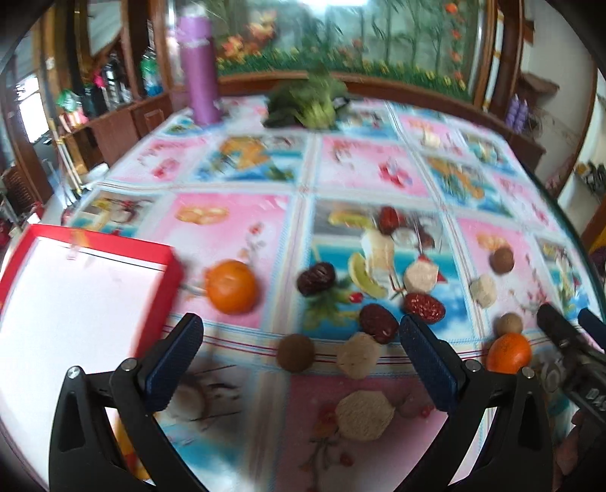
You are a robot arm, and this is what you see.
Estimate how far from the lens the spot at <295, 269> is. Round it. Roughly 16 centimeters.
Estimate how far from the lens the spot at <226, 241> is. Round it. Roughly 18 centimeters.
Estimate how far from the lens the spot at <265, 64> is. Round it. Roughly 91 centimeters.
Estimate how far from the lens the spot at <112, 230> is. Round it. Roughly 19 centimeters.
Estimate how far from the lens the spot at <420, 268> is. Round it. Roughly 14 centimeters.
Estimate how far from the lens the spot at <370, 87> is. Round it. Roughly 90 centimeters.
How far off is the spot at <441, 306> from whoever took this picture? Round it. Roughly 12 centimeters.
